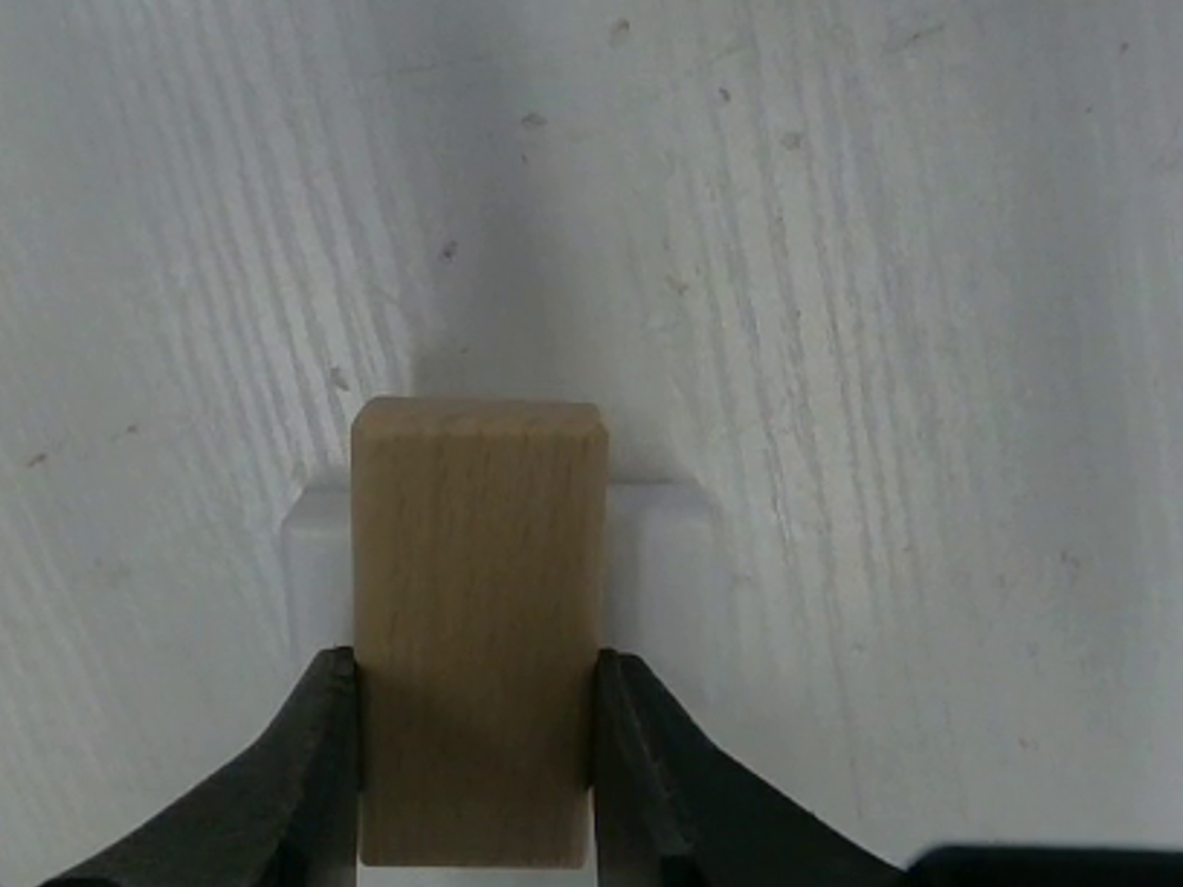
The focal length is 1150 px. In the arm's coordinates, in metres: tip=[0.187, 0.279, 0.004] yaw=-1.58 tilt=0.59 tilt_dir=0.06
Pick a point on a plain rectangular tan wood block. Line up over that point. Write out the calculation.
Plain rectangular tan wood block: pixel (474, 494)
Going straight down, the gripper lands at: (491, 650)
Gap right in the picture ≈ 0.000 m
Gap up in the picture ≈ 0.025 m
Picture right, in the arm's axes = (cos(yaw), sin(yaw)) = (cos(-1.58), sin(-1.58)) = (-0.009, -1.000)
Picture up, in the arm's axes = (-sin(yaw), cos(yaw)) = (1.000, -0.009)
Move = gap right × picture right + gap up × picture up = 0.000 × (-0.009, -1.000) + 0.025 × (1.000, -0.009) = (0.025, 0.000) m
Target = tip + move = (0.187, 0.279) + (0.025, 0.000) = (0.212, 0.279) m
Length of the move = √(0.025² + 0.000²) = 0.025 m
Lined up before moving (within 0.02 m)? 0.025 ≥ 0.02, so no
